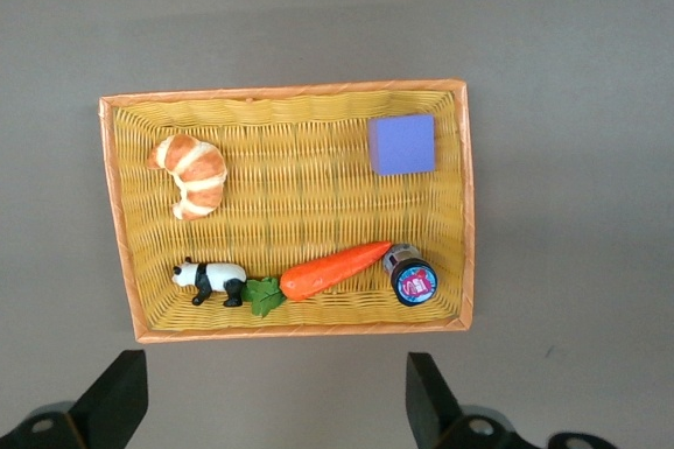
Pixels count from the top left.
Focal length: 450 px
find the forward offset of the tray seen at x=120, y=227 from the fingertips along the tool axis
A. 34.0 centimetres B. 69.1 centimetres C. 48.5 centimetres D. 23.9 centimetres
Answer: A. 34.0 centimetres
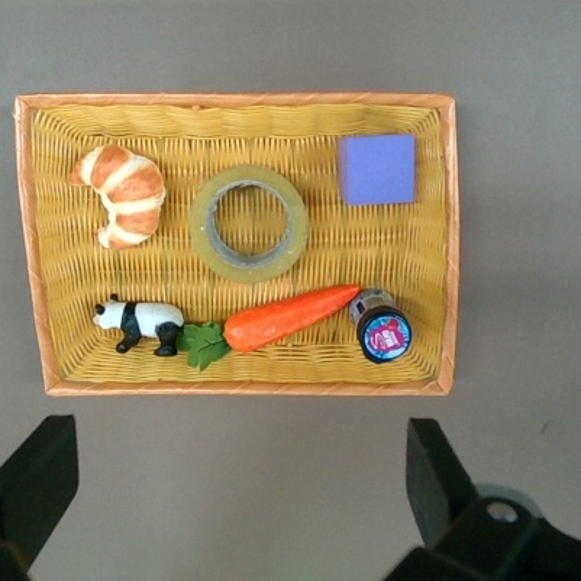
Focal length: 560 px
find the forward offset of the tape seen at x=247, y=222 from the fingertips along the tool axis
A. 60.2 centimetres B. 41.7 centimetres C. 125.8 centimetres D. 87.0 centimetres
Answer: B. 41.7 centimetres
